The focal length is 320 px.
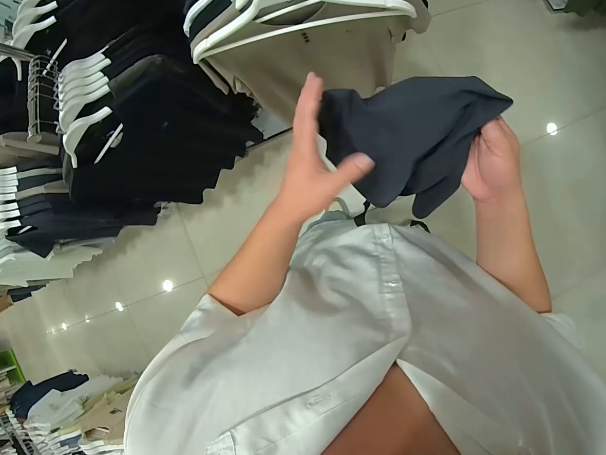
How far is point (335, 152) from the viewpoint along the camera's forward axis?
43.7 cm

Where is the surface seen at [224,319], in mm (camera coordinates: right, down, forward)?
(-92, 107, 351)

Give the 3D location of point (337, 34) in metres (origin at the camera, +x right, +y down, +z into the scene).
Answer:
(0.070, -0.416, 0.589)

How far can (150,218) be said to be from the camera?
127.9cm

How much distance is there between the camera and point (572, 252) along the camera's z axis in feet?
3.202

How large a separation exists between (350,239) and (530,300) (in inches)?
10.84

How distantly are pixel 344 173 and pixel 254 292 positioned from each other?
17.9 cm

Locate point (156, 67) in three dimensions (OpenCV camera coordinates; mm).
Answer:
(-342, -358, 599)

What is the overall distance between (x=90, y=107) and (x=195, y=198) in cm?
66.5

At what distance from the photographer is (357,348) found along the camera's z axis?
0.243 m

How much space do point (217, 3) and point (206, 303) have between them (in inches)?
20.62

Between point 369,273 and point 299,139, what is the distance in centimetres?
18.0

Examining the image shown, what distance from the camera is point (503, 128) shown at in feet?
0.910

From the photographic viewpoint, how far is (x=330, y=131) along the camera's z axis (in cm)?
42.4

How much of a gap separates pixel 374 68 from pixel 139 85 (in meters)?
0.617

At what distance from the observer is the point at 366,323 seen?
0.914ft

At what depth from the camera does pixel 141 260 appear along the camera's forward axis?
6.623 feet

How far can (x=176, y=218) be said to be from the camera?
1709mm
